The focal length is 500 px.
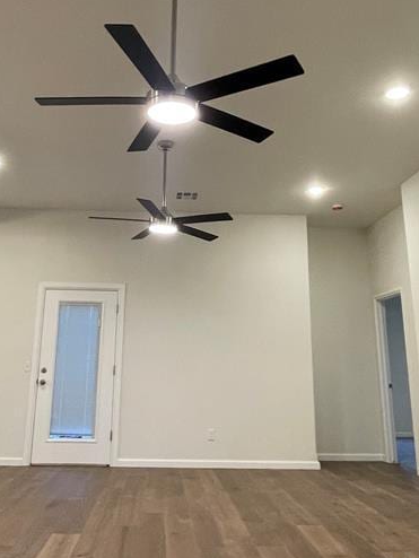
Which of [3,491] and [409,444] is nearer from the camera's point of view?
[3,491]

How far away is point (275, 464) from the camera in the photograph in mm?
6025

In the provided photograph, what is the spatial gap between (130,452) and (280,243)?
308cm

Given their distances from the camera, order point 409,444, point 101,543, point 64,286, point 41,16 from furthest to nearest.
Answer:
1. point 409,444
2. point 64,286
3. point 101,543
4. point 41,16

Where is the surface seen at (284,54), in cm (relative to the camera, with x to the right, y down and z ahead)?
(48, -144, 310)

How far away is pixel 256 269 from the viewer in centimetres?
637

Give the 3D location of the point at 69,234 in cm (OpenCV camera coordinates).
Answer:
(-178, -57, 619)

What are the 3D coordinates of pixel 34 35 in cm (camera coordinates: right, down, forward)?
(-106, -148, 284)

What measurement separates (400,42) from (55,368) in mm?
4910

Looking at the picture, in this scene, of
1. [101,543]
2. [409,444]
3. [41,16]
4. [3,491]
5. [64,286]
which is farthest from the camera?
[409,444]

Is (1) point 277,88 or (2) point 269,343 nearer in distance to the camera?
(1) point 277,88

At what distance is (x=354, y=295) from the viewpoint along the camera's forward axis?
709cm

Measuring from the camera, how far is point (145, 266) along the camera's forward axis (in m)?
6.24

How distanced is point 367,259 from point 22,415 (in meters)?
4.95

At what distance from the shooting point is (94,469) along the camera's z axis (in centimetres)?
569

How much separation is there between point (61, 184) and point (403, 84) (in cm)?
355

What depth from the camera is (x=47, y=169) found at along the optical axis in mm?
4927

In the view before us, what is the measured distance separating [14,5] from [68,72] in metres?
0.68

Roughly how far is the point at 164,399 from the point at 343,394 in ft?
7.99

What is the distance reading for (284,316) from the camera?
6318mm

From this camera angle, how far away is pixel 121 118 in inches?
152

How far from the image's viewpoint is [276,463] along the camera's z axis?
238 inches

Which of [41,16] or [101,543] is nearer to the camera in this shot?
[41,16]
